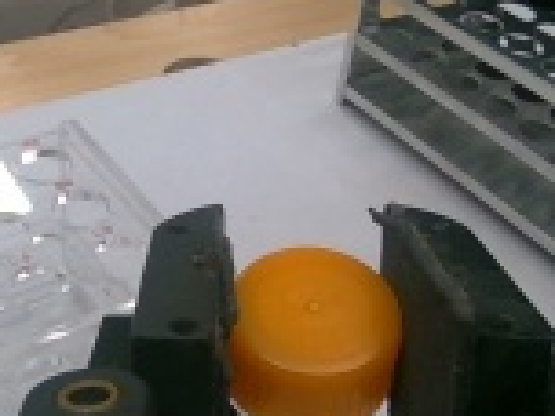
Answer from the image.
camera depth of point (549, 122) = 36.0 centimetres.
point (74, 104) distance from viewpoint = 39.7 centimetres.
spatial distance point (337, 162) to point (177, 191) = 8.5 centimetres.
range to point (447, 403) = 8.0 centimetres.
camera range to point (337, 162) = 39.3 centimetres.
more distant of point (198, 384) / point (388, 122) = Point (388, 122).
